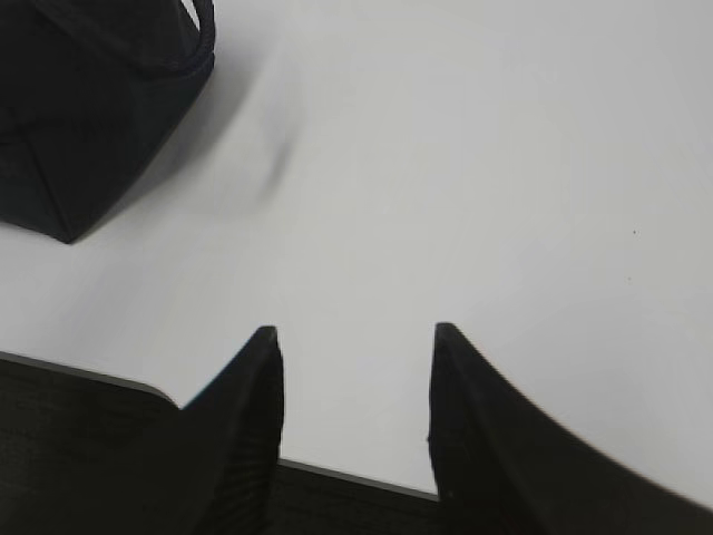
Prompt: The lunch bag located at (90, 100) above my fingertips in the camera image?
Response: Yes

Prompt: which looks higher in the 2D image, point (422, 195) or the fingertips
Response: Point (422, 195)

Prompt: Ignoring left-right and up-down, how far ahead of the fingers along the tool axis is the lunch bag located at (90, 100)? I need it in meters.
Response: 0.292 meters

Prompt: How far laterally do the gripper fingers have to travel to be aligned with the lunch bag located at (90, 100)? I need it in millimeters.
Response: Left: 175 millimeters

